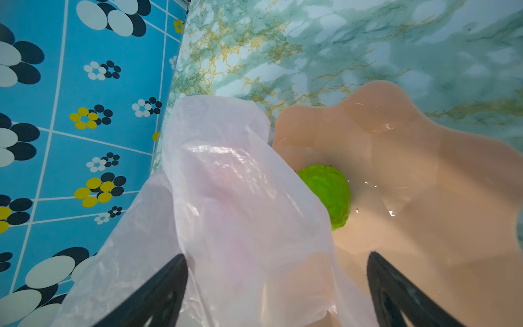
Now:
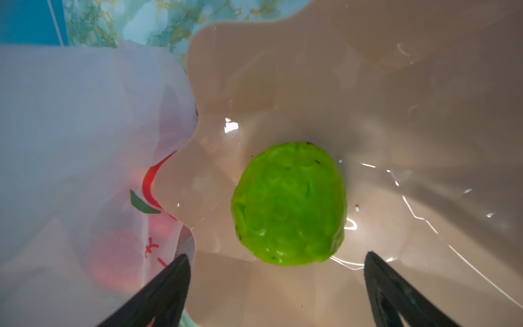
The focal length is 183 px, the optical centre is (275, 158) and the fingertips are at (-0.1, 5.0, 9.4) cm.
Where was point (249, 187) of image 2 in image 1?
[302, 178]
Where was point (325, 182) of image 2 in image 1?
[340, 182]
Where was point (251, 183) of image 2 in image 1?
[302, 177]
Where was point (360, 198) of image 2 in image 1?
[359, 204]
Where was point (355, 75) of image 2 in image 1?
[358, 135]
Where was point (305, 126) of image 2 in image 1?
[330, 157]
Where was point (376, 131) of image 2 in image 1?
[368, 164]
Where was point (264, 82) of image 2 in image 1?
[312, 132]
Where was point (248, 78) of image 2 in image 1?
[304, 129]
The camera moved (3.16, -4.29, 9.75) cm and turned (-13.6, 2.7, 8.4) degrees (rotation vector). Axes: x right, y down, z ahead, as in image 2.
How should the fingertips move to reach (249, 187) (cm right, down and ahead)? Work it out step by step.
Match in image 1: (302, 178)
Lens distortion: small
Without the rotation = (302, 178) rotated by (13.6, -2.7, -8.4) degrees = (293, 131)
Disparity in y = 131 - 187 = -56 px
Pixels from centre = 131 - 158 = -27 px
Depth = (focal length × move down - pixels from centre × move ahead) / disparity = (183 × (-4.29) - (-27) × 9.75) / (-56) = (-785.07 - (-263.25)) / (-56) = -521.82 / (-56) = 9.3 cm
Right of the camera = (x - centre x) × depth / focal length = (249 - 275) × 9.3 / 183 = -1.3 cm
Down from the camera = (y - centre y) × depth / focal length = (187 - 158) × 9.3 / 183 = 1.5 cm
Offset = (right, down, depth) - fingertips = (-1.3, 1.5, 9.3) - (-0.1, 5.0, 9.4) = (-1.2, -3.5, -0.1) cm
If I closed now, would that point be between the fingertips? no
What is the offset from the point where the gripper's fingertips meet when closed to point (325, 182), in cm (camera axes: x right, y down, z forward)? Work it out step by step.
Match in image 1: (340, 182)
Lens distortion: small
Without the rotation = (340, 182) rotated by (13.6, -2.7, -8.4) degrees = (330, 129)
Disparity in y = 129 - 182 = -53 px
Pixels from centre = 129 - 158 = -29 px
Depth = (focal length × move down - pixels from centre × move ahead) / disparity = (183 × (-4.29) - (-29) × 9.75) / (-53) = (-785.07 - (-282.75)) / (-53) = -502.32 / (-53) = 9.5 cm
Right of the camera = (x - centre x) × depth / focal length = (325 - 275) × 9.5 / 183 = 2.6 cm
Down from the camera = (y - centre y) × depth / focal length = (182 - 158) × 9.5 / 183 = 1.2 cm
Offset = (right, down, depth) - fingertips = (2.6, 1.2, 9.5) - (-0.1, 5.0, 9.4) = (2.7, -3.8, 0.1) cm
If I closed now, would that point be between the fingertips? no
